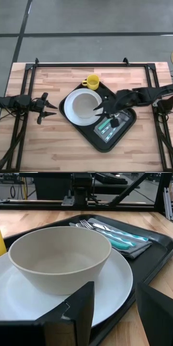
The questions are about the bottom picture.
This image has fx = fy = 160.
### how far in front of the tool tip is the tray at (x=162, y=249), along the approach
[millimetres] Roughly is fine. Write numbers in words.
three hundred seven millimetres

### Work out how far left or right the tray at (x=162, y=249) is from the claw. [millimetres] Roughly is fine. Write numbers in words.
right one hundred fifty-four millimetres

